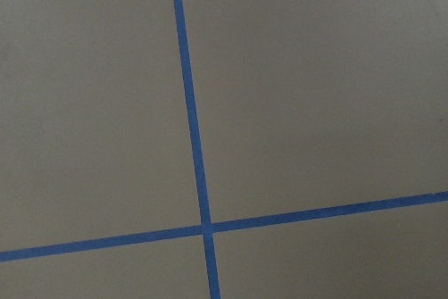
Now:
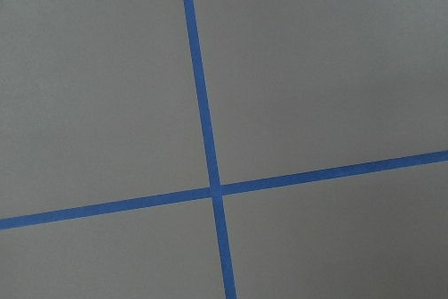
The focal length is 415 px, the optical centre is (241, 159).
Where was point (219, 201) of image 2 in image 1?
[209, 238]
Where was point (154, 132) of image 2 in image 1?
[150, 172]
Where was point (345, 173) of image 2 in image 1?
[328, 214]
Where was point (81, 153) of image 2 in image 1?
[81, 191]
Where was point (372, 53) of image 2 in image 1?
[355, 102]
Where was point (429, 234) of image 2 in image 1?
[406, 273]
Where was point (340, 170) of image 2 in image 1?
[323, 211]
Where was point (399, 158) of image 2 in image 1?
[378, 201]
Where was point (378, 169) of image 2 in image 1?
[359, 210]
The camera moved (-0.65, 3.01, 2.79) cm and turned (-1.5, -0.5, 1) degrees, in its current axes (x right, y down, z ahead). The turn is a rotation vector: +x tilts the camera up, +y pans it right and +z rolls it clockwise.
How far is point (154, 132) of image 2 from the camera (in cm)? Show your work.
In image 1: (150, 172)
Lens distortion: small
With the camera's turn undone = (150, 172) rotated by (1.5, 0.5, -1) degrees = (154, 163)
Disparity in y = 163 - 132 = 31 px
Pixels from centre = 163 - 159 = 4 px
Depth = (focal length * move down - pixels from centre * move ahead) / disparity = (415 * 3.01 - 4 * 2.79) / 31 = (1249.15 - 11.16) / 31 = 1237.99 / 31 = 39.9 cm
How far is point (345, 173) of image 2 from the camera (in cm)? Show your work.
In image 1: (328, 214)
Lens distortion: small
With the camera's turn undone = (328, 214) rotated by (1.5, 0.5, -1) degrees = (332, 202)
Disparity in y = 202 - 173 = 29 px
Pixels from centre = 202 - 159 = 43 px
Depth = (focal length * move down - pixels from centre * move ahead) / disparity = (415 * 3.01 - 43 * 2.79) / 29 = (1249.15 - 119.97) / 29 = 1129.18 / 29 = 38.9 cm
